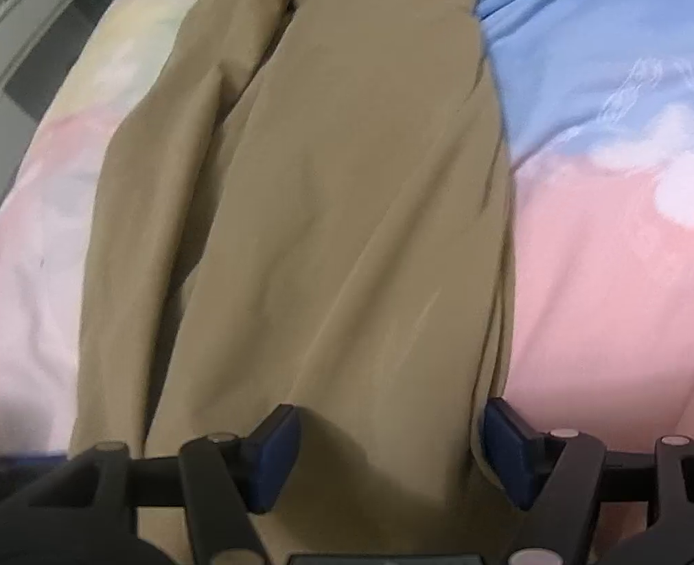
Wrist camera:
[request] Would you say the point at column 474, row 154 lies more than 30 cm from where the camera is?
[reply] No.
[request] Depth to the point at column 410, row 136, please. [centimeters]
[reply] About 19.6 cm.
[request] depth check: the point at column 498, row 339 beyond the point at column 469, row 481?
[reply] Yes.
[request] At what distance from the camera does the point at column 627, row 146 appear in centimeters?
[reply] About 16.2 cm.
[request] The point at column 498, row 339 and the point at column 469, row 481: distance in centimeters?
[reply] About 4.7 cm.
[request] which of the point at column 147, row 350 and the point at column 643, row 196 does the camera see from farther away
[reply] The point at column 147, row 350.
